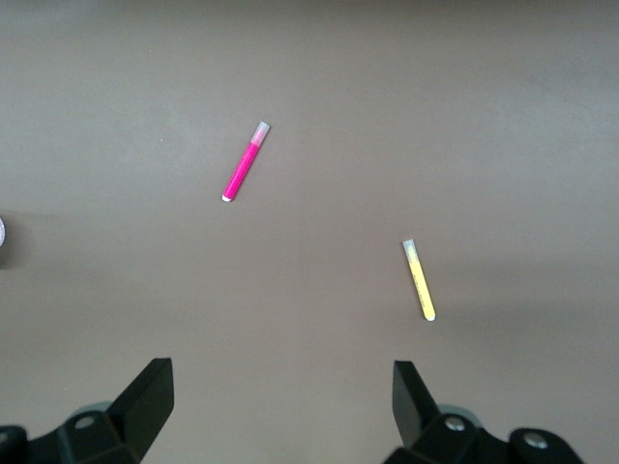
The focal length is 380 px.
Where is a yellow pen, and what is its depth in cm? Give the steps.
Pixel: (409, 246)
Endpoints: (407, 240), (431, 320)
Apparent size = sqrt((431 - 407)^2 + (320 - 240)^2) = 84 px
Physical size: about 13.3 cm
Distance from the camera = focal length * physical size / apparent size = 380 * 13.3 / 84 = 60.2 cm
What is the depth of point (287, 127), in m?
0.565
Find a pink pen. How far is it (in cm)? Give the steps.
Pixel: (250, 154)
Endpoints: (225, 201), (265, 123)
Apparent size = sqrt((265 - 225)^2 + (201 - 123)^2) = 88 px
Physical size: about 13.3 cm
Distance from the camera = focal length * physical size / apparent size = 380 * 13.3 / 88 = 57.4 cm
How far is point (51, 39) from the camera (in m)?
0.571
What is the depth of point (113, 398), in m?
0.647
